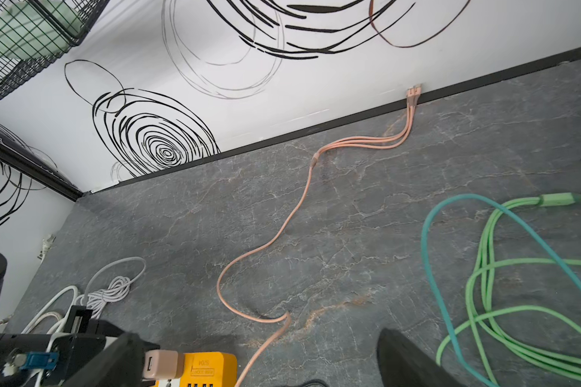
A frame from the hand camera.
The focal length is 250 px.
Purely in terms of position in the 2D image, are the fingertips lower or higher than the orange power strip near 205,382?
higher
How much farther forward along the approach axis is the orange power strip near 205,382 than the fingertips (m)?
0.108 m
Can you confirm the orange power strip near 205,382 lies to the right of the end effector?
no
